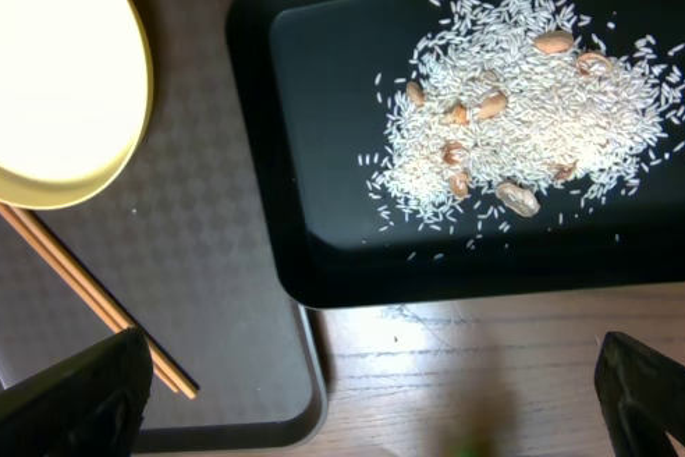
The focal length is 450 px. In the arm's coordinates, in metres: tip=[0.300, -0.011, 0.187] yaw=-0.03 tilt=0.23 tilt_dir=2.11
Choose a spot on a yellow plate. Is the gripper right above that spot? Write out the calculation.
Yellow plate: at (39, 64)
Where the gripper would land: (408, 187)
Error right in the picture: about -0.245 m
Error up in the picture: about 0.076 m
Picture right, in the arm's axes = (cos(yaw), sin(yaw)) = (cos(-0.03), sin(-0.03)) = (1.000, -0.030)
Picture up, in the arm's axes = (-sin(yaw), cos(yaw)) = (0.030, 1.000)
Move = error right * picture right + error up * picture up = -0.245 * (1.000, -0.030) + 0.076 * (0.030, 1.000) = (-0.243, 0.083) m
Goal = tip + move = (0.300, -0.011) + (-0.243, 0.083) = (0.057, 0.072) m
Length of the move = sqrt((-0.243)^2 + 0.083^2) = 0.257 m
Lined up (within 0.02 m)? 0.257 >= 0.02, so no
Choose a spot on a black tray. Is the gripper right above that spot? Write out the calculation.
Black tray: at (326, 27)
Where the gripper would land: (408, 187)
Error right in the picture: about -0.051 m
Error up in the picture: about 0.095 m
Picture right, in the arm's axes = (cos(yaw), sin(yaw)) = (cos(-0.03), sin(-0.03)) = (1.000, -0.030)
Picture up, in the arm's axes = (-sin(yaw), cos(yaw)) = (0.030, 1.000)
Move = error right * picture right + error up * picture up = -0.051 * (1.000, -0.030) + 0.095 * (0.030, 1.000) = (-0.048, 0.097) m
Goal = tip + move = (0.300, -0.011) + (-0.048, 0.097) = (0.252, 0.086) m
Length of the move = sqrt((-0.048)^2 + 0.097^2) = 0.108 m
Lined up (within 0.02 m)? 0.108 >= 0.02, so no
